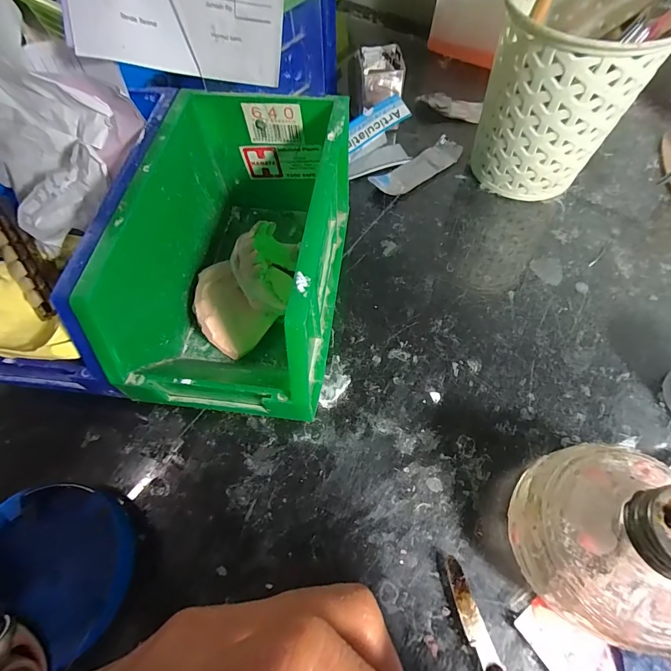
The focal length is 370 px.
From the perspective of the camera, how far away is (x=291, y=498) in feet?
0.650

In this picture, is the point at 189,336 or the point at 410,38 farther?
the point at 410,38

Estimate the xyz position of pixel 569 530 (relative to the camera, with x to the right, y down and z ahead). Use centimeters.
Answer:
(9.3, 7.8, 14.9)

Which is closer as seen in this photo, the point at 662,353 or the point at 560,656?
the point at 560,656

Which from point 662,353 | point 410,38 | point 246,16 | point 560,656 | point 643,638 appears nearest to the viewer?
point 643,638

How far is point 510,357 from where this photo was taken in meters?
0.234

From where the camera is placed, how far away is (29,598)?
6.88 inches

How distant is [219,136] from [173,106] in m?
0.033

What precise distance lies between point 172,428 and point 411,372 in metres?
0.146

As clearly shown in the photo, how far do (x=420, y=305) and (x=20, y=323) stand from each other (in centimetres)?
23.0

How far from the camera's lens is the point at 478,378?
8.97 inches

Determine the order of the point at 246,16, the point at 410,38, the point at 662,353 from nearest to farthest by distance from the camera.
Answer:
the point at 246,16, the point at 662,353, the point at 410,38

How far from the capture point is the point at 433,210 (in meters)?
0.291

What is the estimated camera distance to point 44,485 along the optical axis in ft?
0.650

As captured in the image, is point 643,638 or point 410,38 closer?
point 643,638

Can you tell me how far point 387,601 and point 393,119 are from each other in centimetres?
30.5

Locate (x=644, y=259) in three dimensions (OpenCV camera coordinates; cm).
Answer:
(21.7, -5.3, 26.2)

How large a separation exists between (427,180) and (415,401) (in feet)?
0.615

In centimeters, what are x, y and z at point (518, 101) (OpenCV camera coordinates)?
(11.5, -14.7, 23.4)

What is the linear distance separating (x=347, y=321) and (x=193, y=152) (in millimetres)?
140

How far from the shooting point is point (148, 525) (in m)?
0.193

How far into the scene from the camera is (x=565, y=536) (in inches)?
5.85

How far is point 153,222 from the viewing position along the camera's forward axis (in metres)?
0.194
